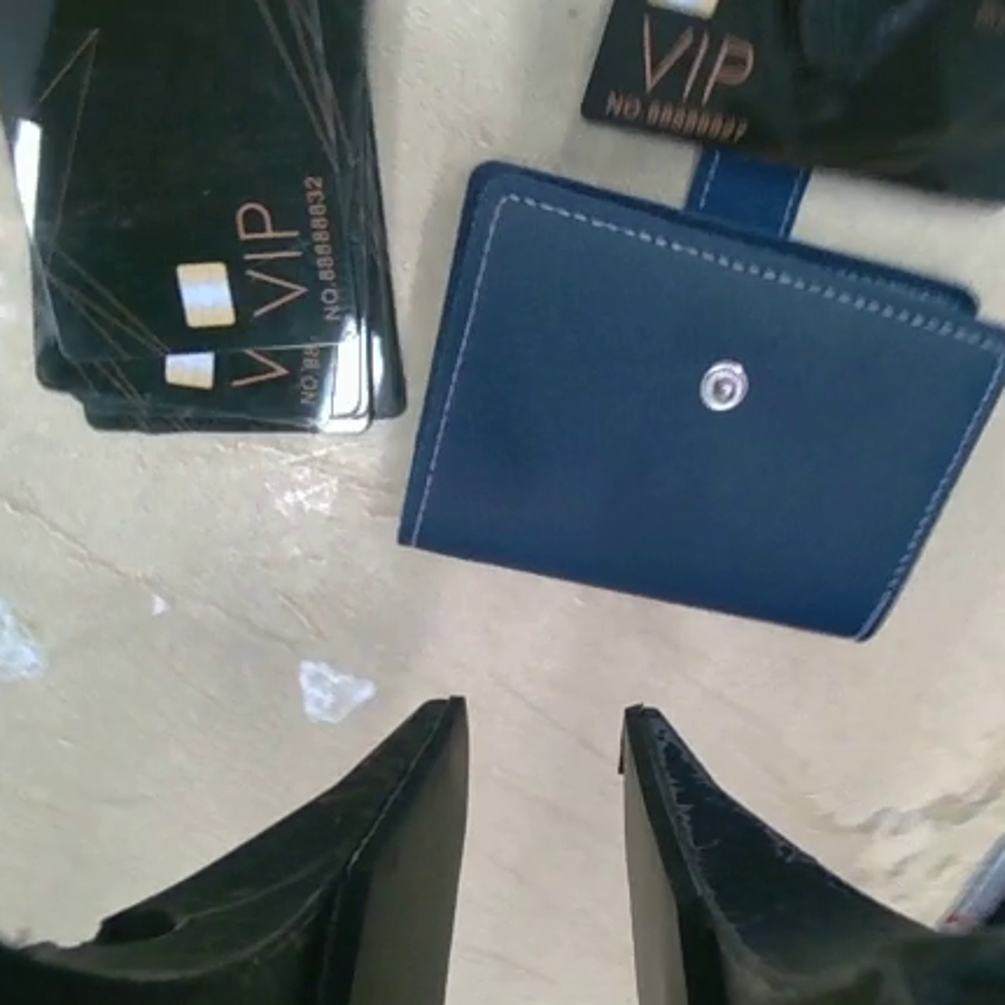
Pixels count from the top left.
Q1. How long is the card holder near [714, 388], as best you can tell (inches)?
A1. 4.1in.

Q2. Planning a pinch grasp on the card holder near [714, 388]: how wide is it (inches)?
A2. 2.9in.

